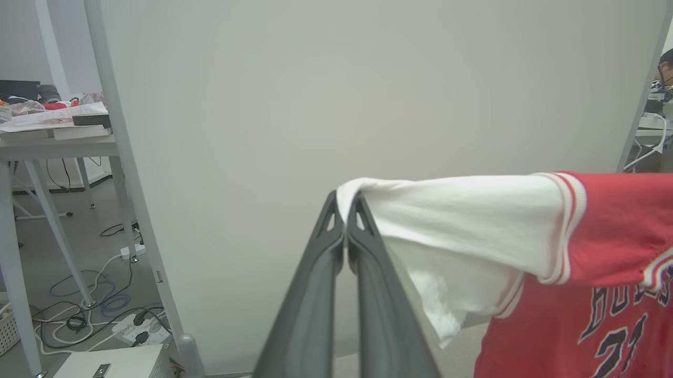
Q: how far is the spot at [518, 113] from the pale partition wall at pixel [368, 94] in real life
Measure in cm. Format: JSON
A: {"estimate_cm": 34.8}
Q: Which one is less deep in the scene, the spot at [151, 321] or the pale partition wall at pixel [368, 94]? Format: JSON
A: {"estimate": "pale partition wall at pixel [368, 94]"}
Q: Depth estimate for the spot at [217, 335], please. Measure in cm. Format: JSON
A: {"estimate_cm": 66.1}
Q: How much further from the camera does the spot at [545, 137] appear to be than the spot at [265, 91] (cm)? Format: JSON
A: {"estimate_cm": 9.9}
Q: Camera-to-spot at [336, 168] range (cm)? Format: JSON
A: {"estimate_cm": 55.2}
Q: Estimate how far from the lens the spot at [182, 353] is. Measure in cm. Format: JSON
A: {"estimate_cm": 65.9}
